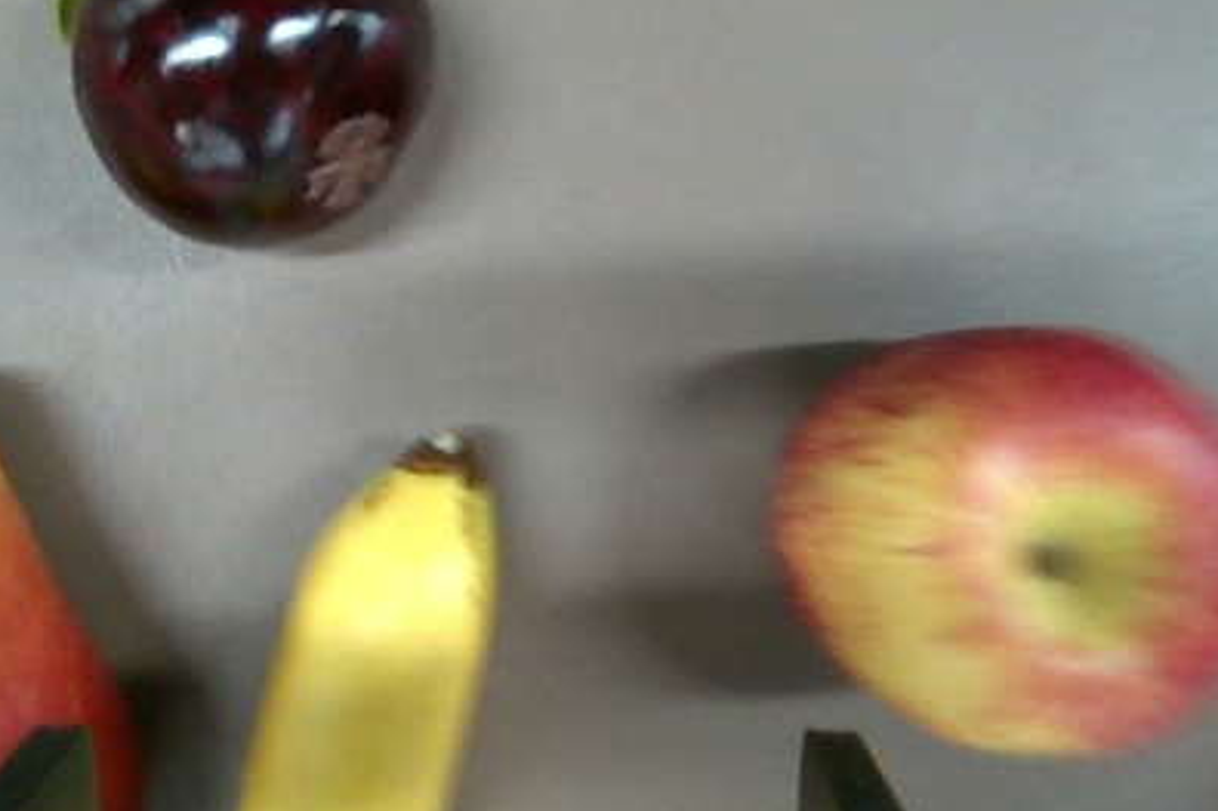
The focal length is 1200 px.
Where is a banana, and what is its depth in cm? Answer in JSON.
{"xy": [371, 692], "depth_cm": 20.6}
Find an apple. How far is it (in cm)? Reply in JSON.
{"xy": [1028, 538], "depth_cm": 18.0}
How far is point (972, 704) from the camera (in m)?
0.182
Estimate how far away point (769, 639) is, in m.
0.243
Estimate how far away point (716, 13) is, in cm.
23.9
